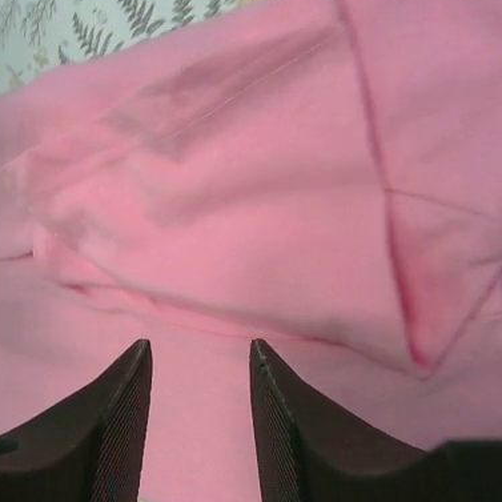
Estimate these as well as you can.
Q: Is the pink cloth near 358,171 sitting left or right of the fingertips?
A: Right, I think.
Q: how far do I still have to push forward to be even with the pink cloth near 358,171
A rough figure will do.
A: Approximately 5 centimetres.
